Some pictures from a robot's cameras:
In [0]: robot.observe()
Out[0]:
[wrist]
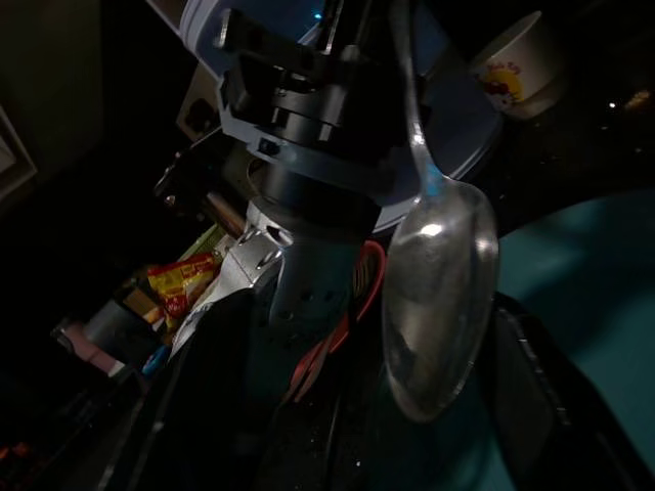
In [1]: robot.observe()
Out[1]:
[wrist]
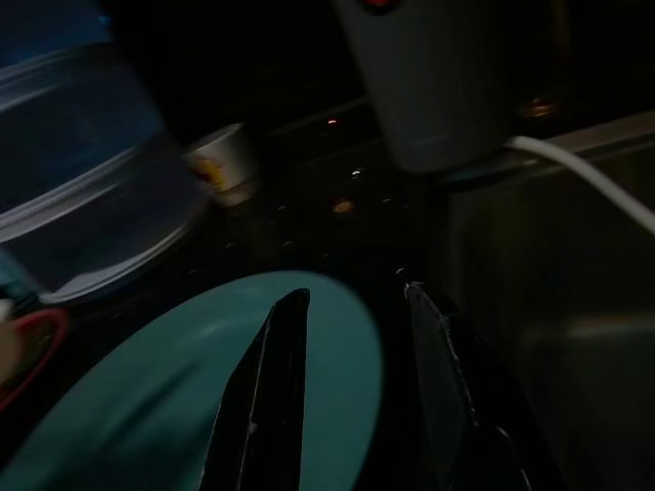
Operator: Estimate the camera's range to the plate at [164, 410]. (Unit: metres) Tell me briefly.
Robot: 0.244 meters or so.
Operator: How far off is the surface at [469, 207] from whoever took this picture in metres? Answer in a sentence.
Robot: It's about 0.370 meters away.
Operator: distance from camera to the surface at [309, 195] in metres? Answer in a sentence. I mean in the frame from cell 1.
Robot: It's about 0.451 meters away.
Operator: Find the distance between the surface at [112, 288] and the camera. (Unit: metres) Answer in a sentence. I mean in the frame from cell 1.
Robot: It's about 0.448 meters away.
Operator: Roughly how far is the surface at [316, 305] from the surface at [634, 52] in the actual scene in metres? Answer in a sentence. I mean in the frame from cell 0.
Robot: That's roughly 0.407 meters.
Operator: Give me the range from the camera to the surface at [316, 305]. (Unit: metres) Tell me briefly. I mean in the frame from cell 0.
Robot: Around 0.197 meters.
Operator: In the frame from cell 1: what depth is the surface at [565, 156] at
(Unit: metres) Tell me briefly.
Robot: 0.350 meters.
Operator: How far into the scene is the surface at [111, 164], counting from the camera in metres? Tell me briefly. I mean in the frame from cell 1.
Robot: 0.417 meters, roughly.
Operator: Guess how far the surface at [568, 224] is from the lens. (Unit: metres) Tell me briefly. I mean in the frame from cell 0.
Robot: Estimated at 0.258 meters.
